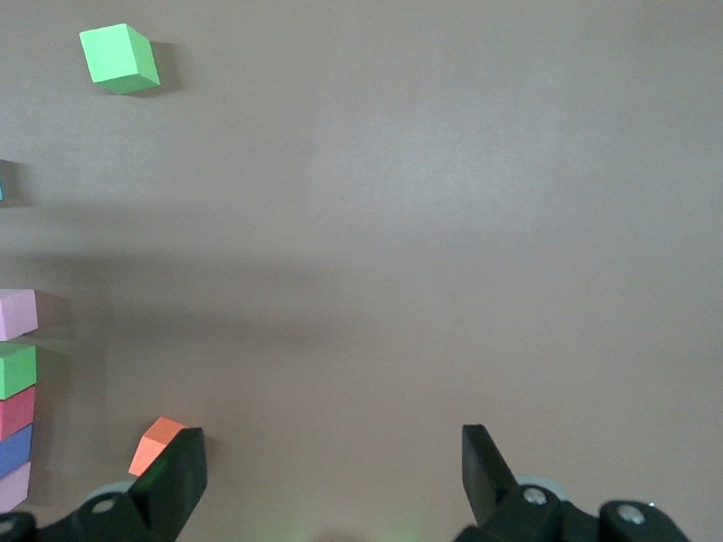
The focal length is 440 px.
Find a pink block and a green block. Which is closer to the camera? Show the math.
Pink block: pixel (18, 311), depth ~ 62.2 cm
Green block: pixel (119, 55), depth ~ 54.9 cm
Compare the depths: 54.9 < 62.2
Closer: green block
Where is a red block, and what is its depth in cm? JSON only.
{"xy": [154, 440], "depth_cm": 63.0}
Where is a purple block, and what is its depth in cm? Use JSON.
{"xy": [20, 477], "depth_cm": 68.4}
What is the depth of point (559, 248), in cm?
63.0
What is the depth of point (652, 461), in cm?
68.1
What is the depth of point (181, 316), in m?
0.655
